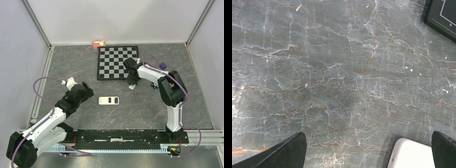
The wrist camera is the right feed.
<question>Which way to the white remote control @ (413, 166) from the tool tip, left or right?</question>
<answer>right</answer>
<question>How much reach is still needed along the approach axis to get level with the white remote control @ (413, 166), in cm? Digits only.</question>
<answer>2.5</answer>
